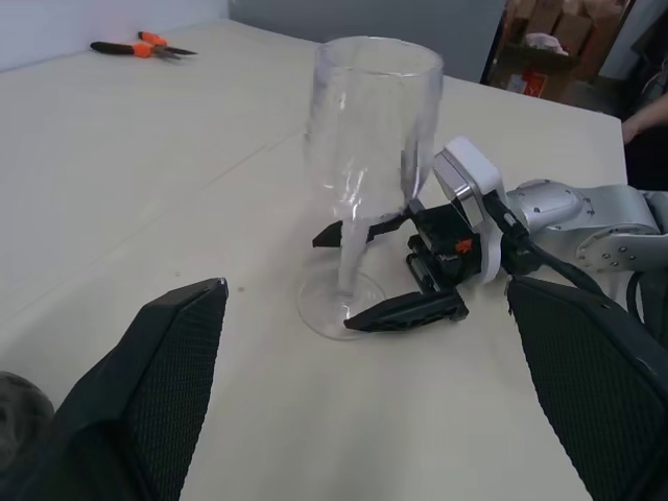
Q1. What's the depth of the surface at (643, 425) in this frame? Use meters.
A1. Approx. 0.061 m.

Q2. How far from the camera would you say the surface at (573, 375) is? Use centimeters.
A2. Approx. 7.7 cm.

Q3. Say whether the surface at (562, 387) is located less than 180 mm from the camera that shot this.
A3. Yep.

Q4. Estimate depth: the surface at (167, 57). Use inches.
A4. Approx. 25.0 in.

